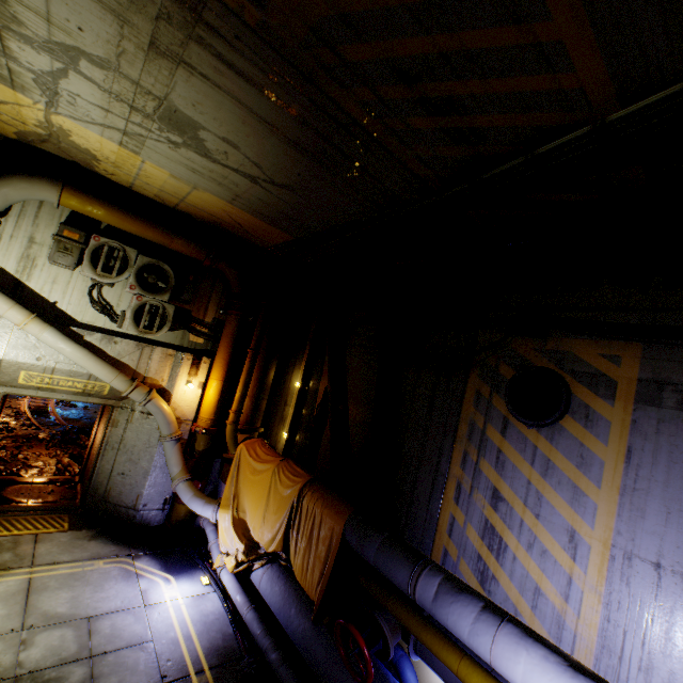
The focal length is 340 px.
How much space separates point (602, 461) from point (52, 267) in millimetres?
9722

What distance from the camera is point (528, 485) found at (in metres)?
4.51

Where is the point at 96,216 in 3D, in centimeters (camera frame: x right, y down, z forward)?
(-486, -249, 677)

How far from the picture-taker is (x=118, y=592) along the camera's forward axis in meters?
5.71

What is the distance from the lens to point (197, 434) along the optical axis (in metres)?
8.27

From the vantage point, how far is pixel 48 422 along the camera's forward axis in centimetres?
1254

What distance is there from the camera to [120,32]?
11.2ft

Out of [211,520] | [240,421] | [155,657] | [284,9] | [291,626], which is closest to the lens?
[284,9]

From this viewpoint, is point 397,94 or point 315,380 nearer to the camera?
point 397,94

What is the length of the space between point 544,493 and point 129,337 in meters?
8.38

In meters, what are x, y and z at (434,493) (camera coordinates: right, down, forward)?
(1.50, 2.44, 5.47)

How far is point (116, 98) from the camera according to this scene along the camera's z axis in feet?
14.5

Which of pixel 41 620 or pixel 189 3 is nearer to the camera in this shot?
pixel 189 3

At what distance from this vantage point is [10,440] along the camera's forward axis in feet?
33.3

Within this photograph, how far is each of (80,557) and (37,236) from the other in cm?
616

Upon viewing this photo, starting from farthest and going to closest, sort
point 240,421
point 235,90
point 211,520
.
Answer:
point 240,421, point 211,520, point 235,90

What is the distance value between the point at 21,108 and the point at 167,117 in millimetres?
2680

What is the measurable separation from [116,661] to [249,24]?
24.7 ft

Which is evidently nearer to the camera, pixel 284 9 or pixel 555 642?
pixel 284 9

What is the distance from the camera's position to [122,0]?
10.0 ft

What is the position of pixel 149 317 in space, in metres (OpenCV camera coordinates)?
(-4.20, -0.53, 7.49)

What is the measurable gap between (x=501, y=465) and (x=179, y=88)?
20.7 ft

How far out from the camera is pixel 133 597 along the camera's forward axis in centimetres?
570
